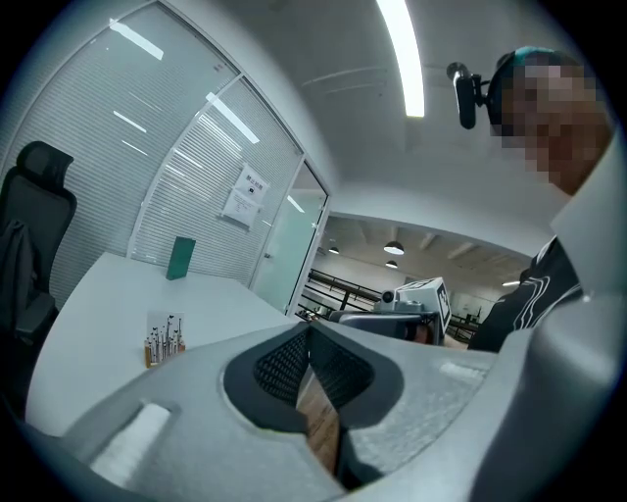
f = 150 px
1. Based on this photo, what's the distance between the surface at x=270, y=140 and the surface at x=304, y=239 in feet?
4.5
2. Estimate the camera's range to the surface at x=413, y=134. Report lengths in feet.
5.9
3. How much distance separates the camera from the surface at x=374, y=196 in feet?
7.3
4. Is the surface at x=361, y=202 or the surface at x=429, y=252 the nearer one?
surface at x=361, y=202
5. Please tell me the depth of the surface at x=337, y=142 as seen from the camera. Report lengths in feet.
7.4
